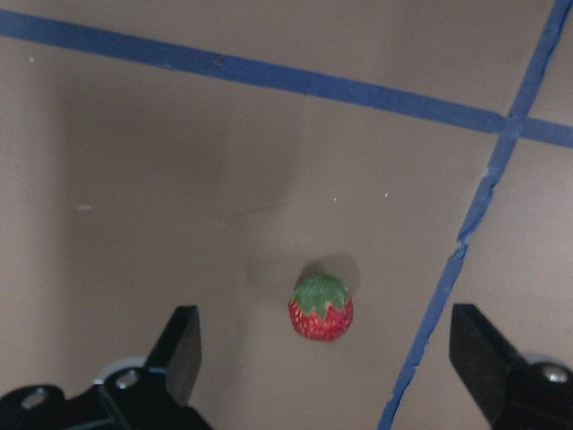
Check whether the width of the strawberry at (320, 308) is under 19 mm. nope
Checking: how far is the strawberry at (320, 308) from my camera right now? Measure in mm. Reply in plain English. The range from the camera to the strawberry at (320, 308) is 196 mm.
